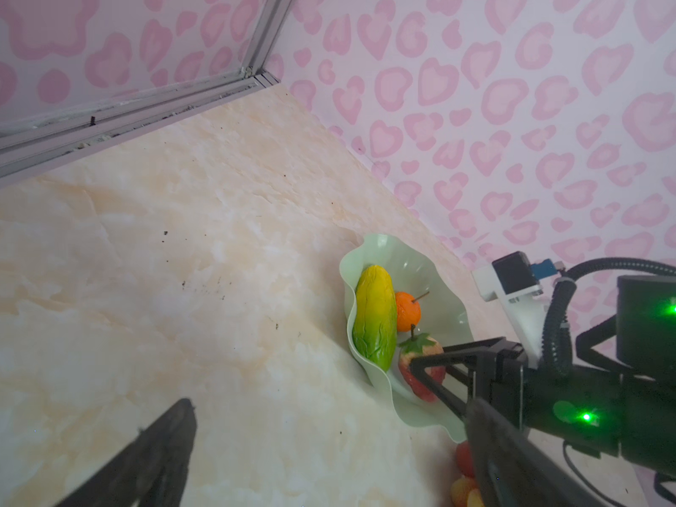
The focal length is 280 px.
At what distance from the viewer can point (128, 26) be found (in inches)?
12.38

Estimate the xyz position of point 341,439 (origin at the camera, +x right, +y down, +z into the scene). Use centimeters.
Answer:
(0.3, 16.5, 27.1)

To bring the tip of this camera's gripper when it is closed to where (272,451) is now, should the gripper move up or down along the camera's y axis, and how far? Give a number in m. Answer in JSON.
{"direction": "down", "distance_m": 0.100}

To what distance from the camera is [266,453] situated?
0.23 meters

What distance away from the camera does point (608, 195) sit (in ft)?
1.81

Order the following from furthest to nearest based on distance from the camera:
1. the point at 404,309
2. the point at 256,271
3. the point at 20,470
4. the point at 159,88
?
the point at 159,88 > the point at 404,309 > the point at 256,271 > the point at 20,470

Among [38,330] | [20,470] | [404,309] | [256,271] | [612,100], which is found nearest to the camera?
[20,470]

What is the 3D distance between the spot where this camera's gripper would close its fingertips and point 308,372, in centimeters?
20.2

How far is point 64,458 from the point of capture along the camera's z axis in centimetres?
16.0

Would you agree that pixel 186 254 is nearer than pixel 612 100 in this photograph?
Yes

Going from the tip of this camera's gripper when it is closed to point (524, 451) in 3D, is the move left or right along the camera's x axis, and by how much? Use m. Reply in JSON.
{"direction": "right", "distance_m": 0.049}

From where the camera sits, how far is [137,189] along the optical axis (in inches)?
10.59

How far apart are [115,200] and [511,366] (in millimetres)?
368

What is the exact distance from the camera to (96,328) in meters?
0.20

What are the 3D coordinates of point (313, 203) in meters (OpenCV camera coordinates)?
(-0.039, -0.072, 0.433)

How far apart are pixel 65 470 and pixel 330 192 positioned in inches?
16.10

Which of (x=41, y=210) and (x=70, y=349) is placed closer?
(x=70, y=349)

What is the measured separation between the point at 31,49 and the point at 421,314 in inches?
20.01

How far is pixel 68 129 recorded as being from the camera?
0.965 feet

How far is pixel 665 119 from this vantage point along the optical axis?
0.47m

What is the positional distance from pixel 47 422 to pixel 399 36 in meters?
0.64

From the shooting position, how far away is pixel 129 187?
10.47 inches

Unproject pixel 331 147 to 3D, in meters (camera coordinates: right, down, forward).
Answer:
(-0.014, -0.197, 0.562)

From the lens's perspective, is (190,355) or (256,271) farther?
(256,271)

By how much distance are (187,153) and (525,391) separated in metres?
0.41

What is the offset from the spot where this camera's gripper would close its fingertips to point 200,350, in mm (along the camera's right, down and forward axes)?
(-111, 25, 140)

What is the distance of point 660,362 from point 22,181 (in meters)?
0.47
